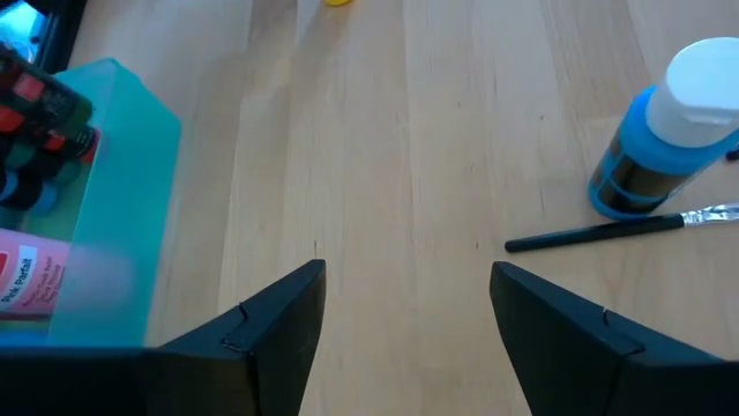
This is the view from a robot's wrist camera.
Suppose the blue bottle at (658, 143) gets nudged to the left in the picture; would it end up more centred?
a. yes b. no
a
If the robot's leftward approach in the camera view was meant to end in line with the blue bottle at (658, 143), which error did it make, stopped short or overshot?
a. stopped short b. overshot
b
In pixel coordinates with the origin at the top-left and y increasing downward, which has the larger y value: the blue bottle at (658, 143) or the paintbrush at (612, 229)?
a. the blue bottle b. the paintbrush
b
Which way should the paintbrush at (612, 229) slide to reach the farther side edge of the photo, right or left?
a. right b. left
b
